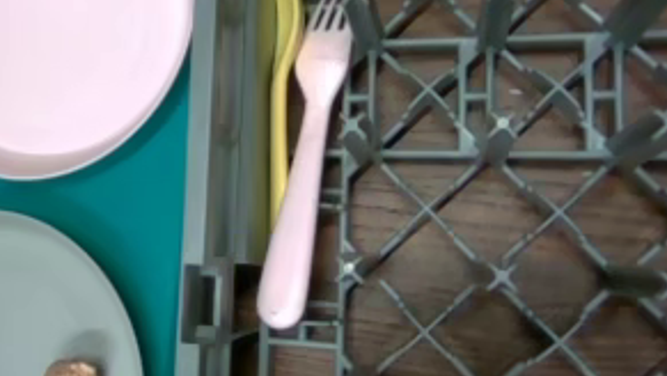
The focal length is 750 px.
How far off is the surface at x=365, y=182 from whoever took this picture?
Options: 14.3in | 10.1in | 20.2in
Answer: 14.3in
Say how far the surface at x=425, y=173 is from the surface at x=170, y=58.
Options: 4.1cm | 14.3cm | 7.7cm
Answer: 14.3cm
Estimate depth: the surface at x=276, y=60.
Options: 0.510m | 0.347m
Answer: 0.347m
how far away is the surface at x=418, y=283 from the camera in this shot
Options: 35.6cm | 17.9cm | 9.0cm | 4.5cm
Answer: 35.6cm
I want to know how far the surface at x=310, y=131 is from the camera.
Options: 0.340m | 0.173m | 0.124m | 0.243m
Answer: 0.340m
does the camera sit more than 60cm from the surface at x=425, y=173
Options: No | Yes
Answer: No
